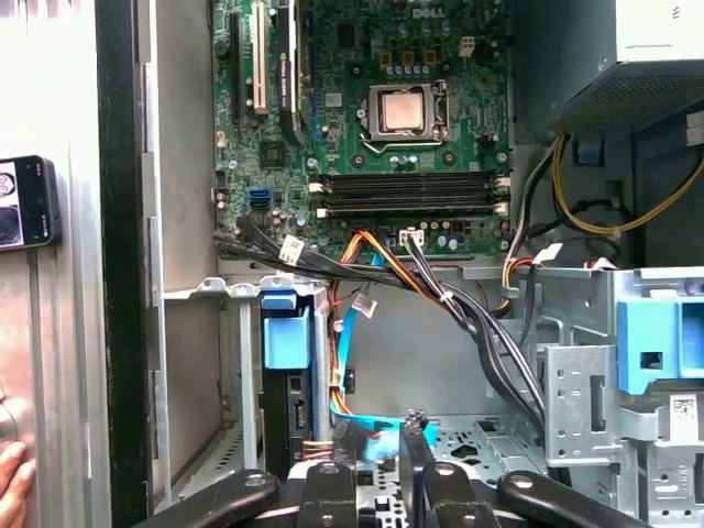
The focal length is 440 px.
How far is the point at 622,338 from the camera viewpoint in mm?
210

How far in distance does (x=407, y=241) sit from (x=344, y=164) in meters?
0.086

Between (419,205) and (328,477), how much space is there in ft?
0.888

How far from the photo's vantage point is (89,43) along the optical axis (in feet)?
1.251

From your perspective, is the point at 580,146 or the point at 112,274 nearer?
the point at 112,274

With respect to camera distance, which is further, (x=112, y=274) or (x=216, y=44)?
(x=216, y=44)

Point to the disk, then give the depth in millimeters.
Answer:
(288,381), 228 millimeters

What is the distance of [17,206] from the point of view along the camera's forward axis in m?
0.372

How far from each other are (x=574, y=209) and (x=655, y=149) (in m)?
0.072

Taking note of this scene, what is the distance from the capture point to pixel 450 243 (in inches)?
13.89

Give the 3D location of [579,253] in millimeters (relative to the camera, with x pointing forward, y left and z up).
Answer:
(366, -192, 13)

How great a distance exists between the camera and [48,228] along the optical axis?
0.370m

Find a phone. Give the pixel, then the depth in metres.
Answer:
(24,205), 0.371 metres

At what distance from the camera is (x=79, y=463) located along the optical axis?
0.389m

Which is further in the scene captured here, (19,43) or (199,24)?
(19,43)

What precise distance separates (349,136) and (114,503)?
293mm

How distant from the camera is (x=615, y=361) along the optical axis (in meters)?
0.215

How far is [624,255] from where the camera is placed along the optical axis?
0.347 metres

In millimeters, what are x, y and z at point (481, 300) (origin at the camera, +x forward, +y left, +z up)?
(373, -111, -27)
